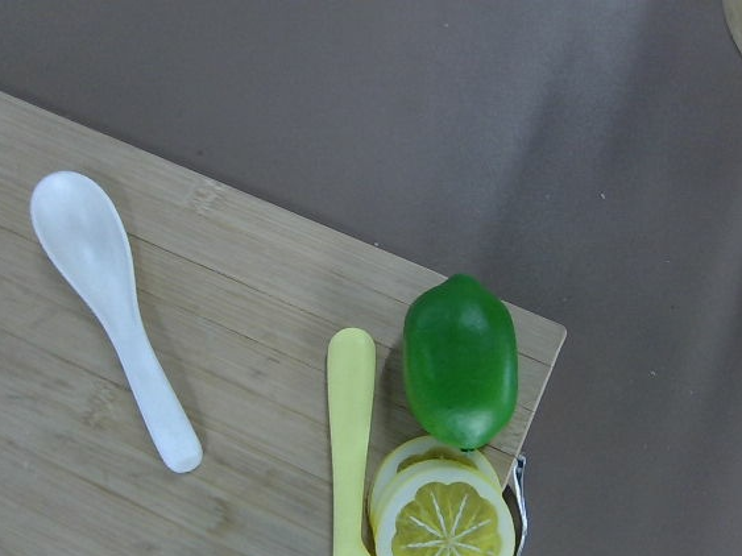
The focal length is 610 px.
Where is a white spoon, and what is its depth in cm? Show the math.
Pixel: (77, 224)
Endpoints: (50, 175), (201, 447)
Apparent size = √((201 - 50)² + (447 - 175)²) = 311 px
Actual size ≈ 14.4 cm
Distance from the camera = focal length × actual size / apparent size = 610 × 14.4 / 311 = 28.2 cm
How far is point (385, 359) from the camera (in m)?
0.284
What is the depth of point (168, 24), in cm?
33.2
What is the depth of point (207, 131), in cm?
32.2
